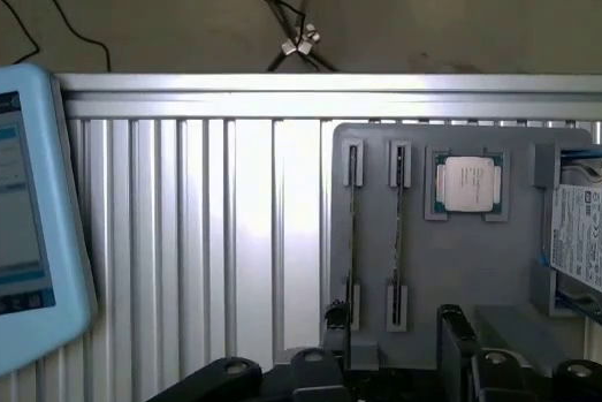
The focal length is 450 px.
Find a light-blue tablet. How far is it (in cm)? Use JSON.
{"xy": [37, 278], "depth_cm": 33.2}
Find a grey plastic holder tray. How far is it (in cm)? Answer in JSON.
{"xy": [470, 260], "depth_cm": 36.1}
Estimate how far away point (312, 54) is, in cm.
84.0
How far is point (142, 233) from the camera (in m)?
0.366
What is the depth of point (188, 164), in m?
0.368
